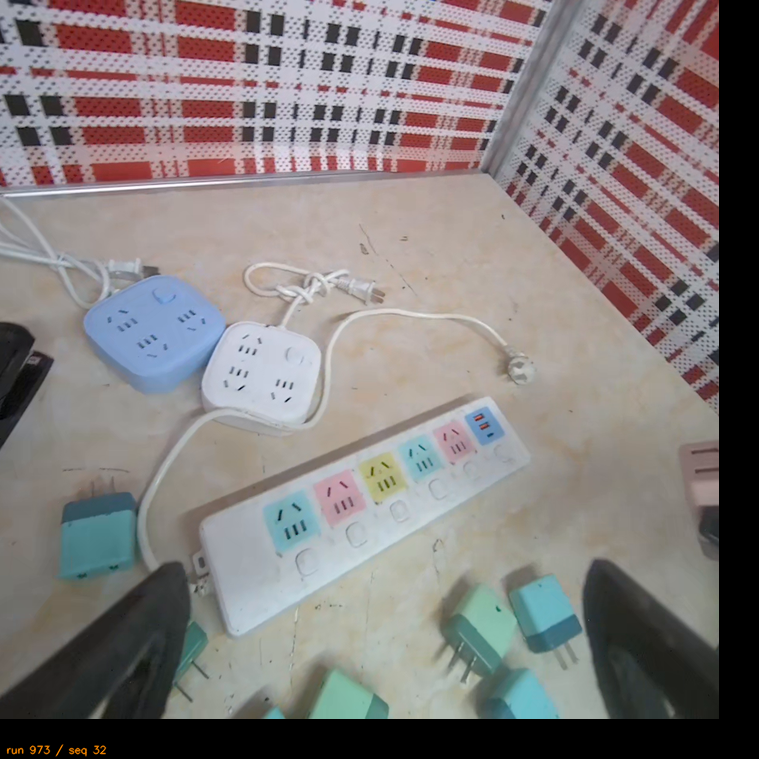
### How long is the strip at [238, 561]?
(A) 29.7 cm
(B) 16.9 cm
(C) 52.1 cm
(A)

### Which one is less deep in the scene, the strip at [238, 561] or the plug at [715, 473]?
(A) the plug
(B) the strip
(A)

